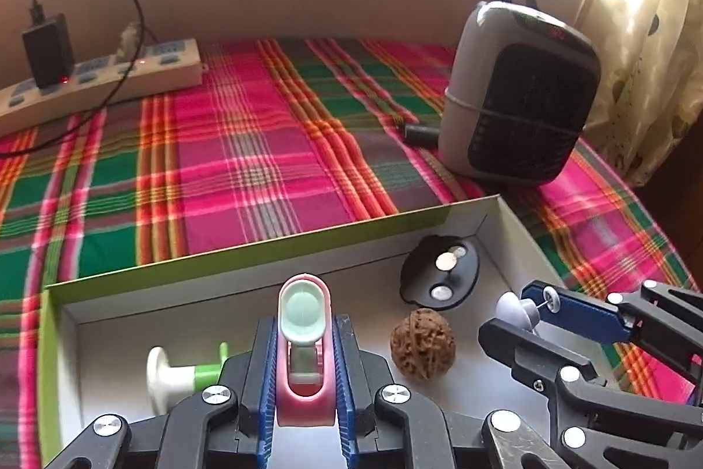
To drag the green-rimmed box at column 99, row 327 toward the centre of the photo, which way should it be pulled, right or left?
(A) right
(B) left
Answer:
(A)
If I poke the green-rimmed box at column 99, row 327 on its right side, will it slide toward the centre of the photo?
(A) yes
(B) no
Answer:
(B)
